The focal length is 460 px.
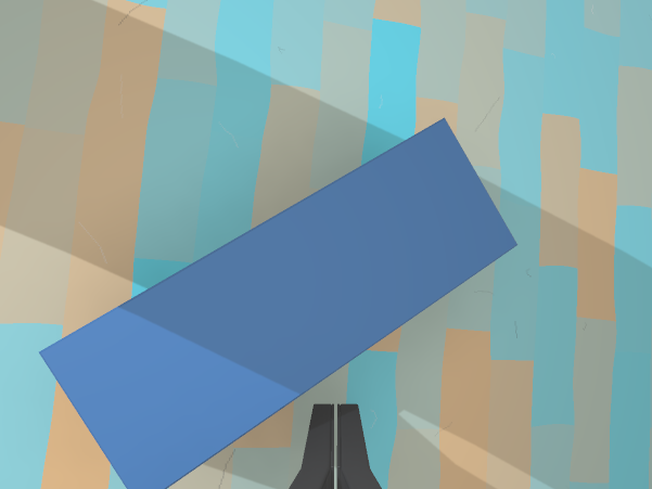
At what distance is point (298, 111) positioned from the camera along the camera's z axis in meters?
0.166

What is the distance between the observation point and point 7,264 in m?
0.142

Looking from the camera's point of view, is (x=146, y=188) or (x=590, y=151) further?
(x=590, y=151)

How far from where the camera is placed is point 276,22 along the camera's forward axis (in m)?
0.167

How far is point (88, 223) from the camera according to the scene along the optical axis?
148mm

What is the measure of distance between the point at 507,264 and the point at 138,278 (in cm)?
13.5

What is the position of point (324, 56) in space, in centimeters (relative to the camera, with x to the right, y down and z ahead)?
(0.0, -6.9, 17.0)

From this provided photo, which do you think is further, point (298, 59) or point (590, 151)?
point (590, 151)

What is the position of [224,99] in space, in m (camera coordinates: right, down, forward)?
(-0.035, -0.050, 0.161)

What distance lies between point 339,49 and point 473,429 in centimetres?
15.0

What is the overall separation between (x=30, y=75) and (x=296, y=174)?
0.090 metres

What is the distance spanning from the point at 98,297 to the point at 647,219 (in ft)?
0.709

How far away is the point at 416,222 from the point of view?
0.130 meters

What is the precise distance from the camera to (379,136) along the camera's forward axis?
17.2 centimetres

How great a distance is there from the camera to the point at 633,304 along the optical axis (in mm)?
191

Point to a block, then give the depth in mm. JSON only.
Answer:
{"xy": [277, 310], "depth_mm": 120}

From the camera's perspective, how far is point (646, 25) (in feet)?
0.670
